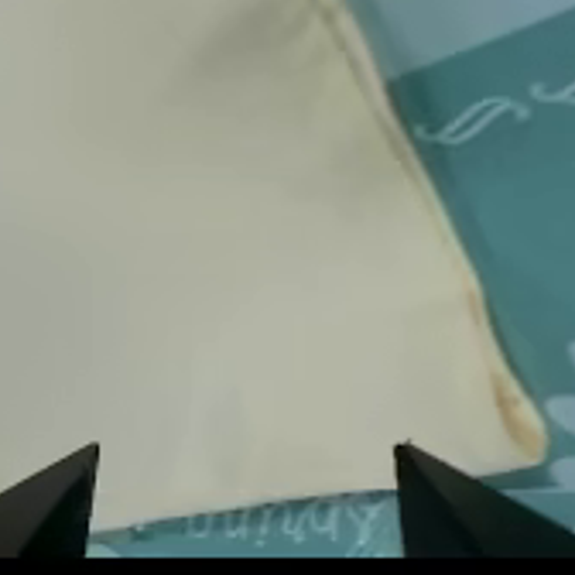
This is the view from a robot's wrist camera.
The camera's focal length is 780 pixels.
* **depth reading for the spot at [100, 515] (centimetres):** 36.5
* **the spot at [456, 491] distance to camera (centimetres):** 16.3
* **depth excess of the spot at [142, 330] over the spot at [432, 467] (centimetres):** 14.6
